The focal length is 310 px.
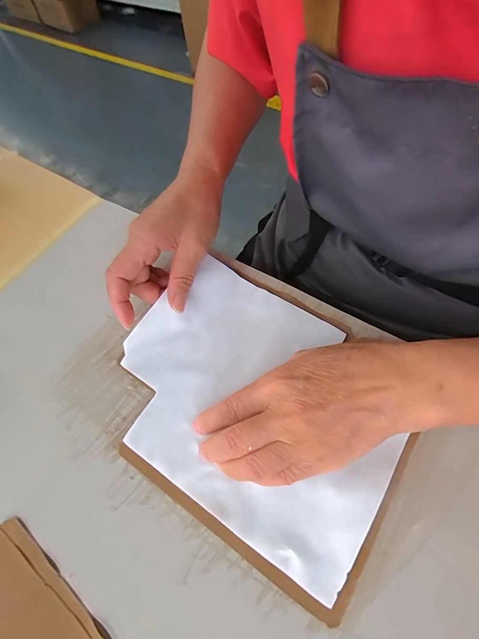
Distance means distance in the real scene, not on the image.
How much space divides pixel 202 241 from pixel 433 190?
0.555 ft

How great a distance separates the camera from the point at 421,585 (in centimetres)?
20.0

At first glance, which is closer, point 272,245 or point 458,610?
point 458,610

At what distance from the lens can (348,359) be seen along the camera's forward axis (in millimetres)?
207

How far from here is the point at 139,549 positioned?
22.0 cm

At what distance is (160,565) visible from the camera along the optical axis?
0.214m

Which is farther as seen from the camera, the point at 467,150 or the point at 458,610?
the point at 458,610

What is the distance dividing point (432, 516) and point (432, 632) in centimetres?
6.3

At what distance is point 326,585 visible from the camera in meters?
0.201

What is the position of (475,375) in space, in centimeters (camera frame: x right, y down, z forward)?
(13.8, 3.2, 18.1)

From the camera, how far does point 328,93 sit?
0.640 ft

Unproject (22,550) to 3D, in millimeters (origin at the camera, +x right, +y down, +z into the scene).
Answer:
(-155, 165, 221)

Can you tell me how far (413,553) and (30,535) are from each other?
0.271 meters

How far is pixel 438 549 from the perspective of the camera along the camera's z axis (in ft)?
0.682

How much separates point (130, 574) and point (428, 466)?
226 mm

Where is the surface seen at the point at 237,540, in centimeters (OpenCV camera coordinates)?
(-0.1, 15.5, 21.8)

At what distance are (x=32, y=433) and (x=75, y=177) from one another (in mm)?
1693

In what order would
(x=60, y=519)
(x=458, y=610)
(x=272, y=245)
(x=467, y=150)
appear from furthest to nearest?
(x=272, y=245), (x=60, y=519), (x=458, y=610), (x=467, y=150)

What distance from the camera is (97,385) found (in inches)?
10.89

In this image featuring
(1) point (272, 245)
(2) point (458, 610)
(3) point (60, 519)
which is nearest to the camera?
(2) point (458, 610)

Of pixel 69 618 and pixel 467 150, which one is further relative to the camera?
pixel 69 618

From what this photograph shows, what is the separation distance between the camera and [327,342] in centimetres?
27.4

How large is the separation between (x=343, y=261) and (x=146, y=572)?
310 millimetres
